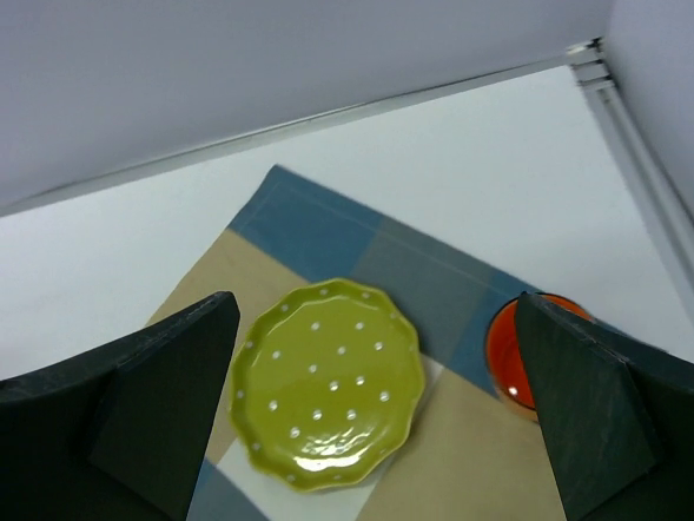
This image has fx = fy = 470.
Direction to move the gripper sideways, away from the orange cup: left.
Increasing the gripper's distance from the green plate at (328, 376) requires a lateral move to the right.
